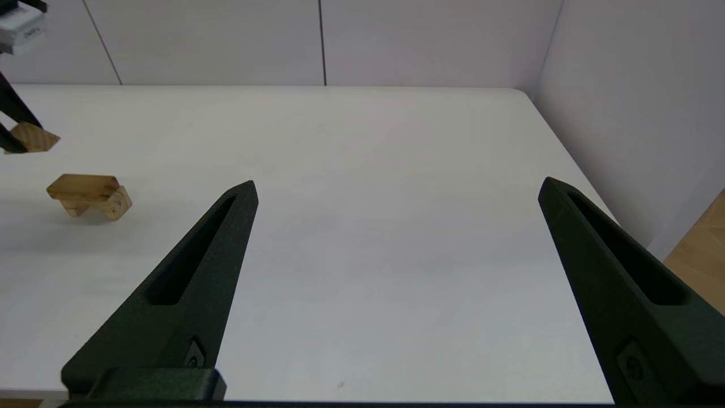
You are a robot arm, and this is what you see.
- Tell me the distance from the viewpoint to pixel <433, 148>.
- 52.3 centimeters
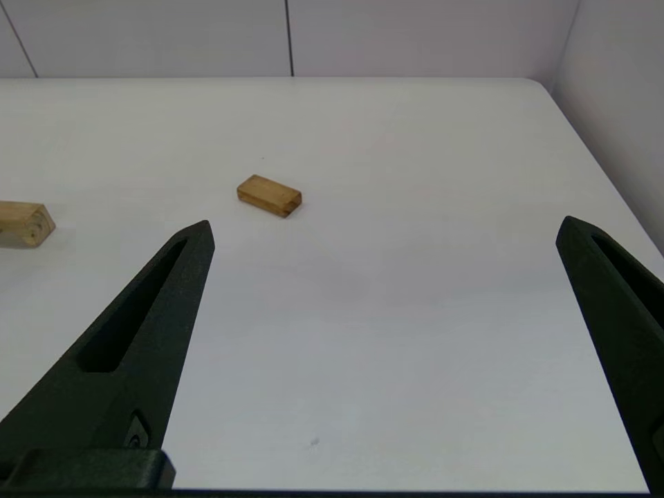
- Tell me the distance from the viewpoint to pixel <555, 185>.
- 46.5 centimeters
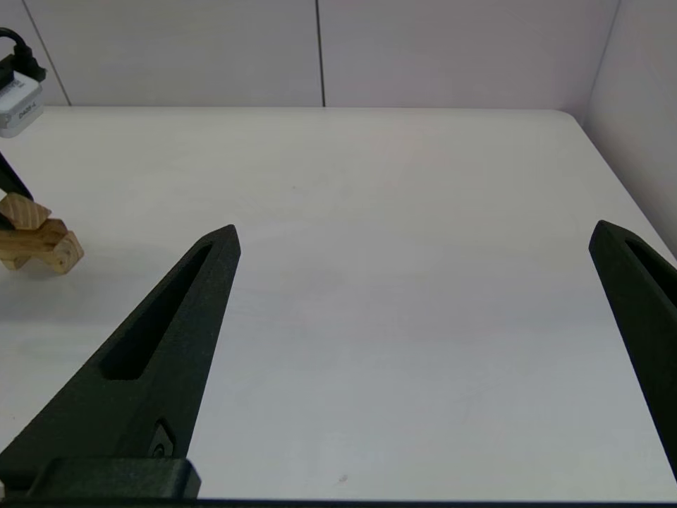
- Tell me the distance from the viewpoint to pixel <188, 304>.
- 9.5 centimeters
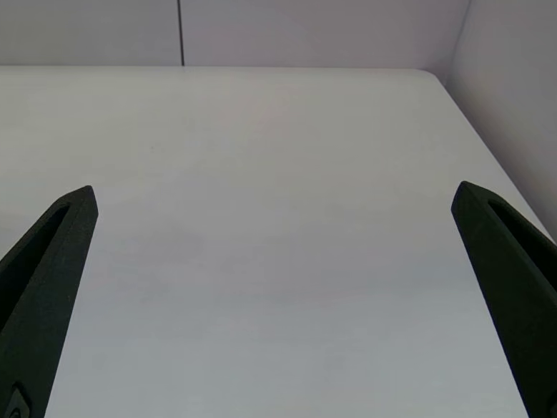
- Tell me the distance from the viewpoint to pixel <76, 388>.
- 28.2 centimeters
